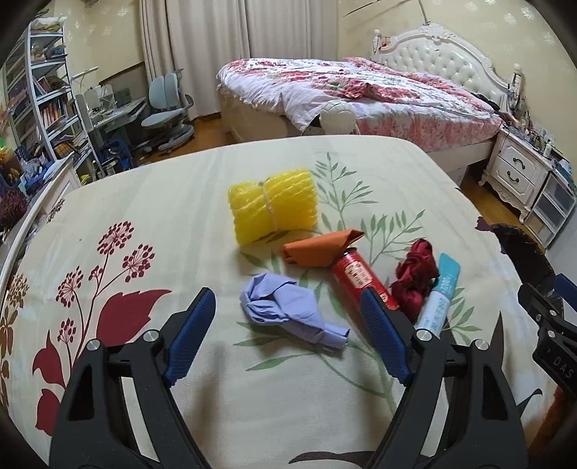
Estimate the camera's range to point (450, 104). 0.729 m
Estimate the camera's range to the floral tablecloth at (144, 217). 0.217 m
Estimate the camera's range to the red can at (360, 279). 0.129 m
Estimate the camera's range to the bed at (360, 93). 0.550 m
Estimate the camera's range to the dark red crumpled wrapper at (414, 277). 0.127 m
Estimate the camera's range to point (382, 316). 0.087 m
